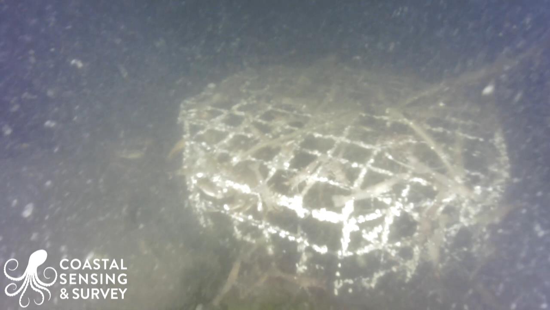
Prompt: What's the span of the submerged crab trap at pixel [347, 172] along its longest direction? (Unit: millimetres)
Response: 880 millimetres.

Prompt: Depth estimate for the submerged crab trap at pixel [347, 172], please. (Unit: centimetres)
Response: 119.3 centimetres.

